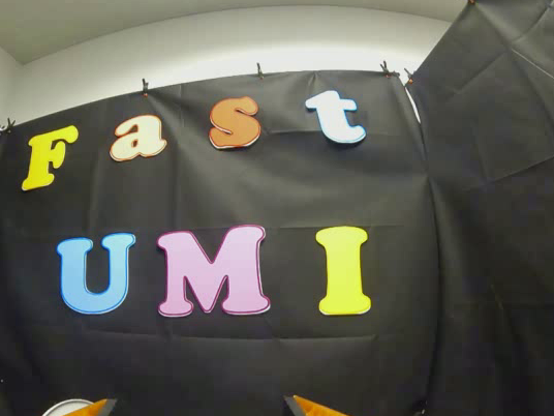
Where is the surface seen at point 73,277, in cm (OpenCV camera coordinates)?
(-68.5, 25.5, 97.7)

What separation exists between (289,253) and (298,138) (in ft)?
1.578

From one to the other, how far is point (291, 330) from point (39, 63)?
9.580 ft

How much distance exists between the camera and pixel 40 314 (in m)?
0.924

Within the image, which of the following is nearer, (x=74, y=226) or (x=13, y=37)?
(x=74, y=226)

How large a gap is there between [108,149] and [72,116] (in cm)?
35.8

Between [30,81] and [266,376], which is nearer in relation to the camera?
[266,376]

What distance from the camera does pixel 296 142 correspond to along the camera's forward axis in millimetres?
1192

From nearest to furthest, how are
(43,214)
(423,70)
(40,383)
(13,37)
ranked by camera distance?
(40,383) < (43,214) < (423,70) < (13,37)

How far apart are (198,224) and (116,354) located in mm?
554

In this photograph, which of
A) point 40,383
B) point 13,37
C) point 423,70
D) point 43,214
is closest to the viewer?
point 40,383

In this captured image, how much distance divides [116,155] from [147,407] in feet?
3.425

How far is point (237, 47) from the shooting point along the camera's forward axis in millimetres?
1967

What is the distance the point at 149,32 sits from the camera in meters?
2.107

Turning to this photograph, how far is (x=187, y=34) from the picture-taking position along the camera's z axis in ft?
6.756

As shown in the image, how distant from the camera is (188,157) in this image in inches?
46.10

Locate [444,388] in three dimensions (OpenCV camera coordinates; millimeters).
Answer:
(564, 589, 818)

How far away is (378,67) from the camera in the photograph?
1417 millimetres

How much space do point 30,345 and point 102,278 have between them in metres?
0.429

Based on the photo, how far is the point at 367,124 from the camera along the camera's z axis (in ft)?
4.031

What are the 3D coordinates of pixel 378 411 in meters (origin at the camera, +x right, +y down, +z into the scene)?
(0.356, 0.682, 0.835)

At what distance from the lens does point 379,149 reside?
46.43 inches

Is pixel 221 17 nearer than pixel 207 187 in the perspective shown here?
No
